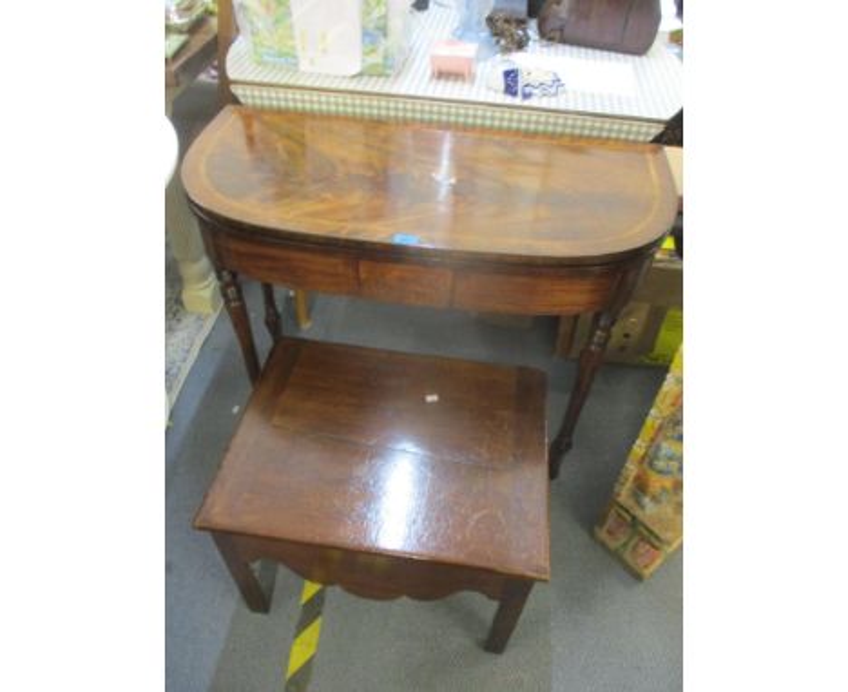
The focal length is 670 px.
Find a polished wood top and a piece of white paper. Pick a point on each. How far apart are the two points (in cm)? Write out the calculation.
Polished wood top: at (430, 187), depth ≈ 126.9 cm
Piece of white paper: at (584, 73), depth ≈ 151.5 cm
Difference in the image plane ≈ 47.3 cm
Depth difference = 151.5 - 126.9 = 24.6 cm
Straight-line distance = √(difference in the image plane² + depth difference²) = √(47.3² + 24.6²) = 53.3 cm
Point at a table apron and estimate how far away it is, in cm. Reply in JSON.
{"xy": [415, 276], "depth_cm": 121.2}
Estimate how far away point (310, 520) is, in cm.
117.2
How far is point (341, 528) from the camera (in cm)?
116.4
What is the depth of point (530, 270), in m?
1.180
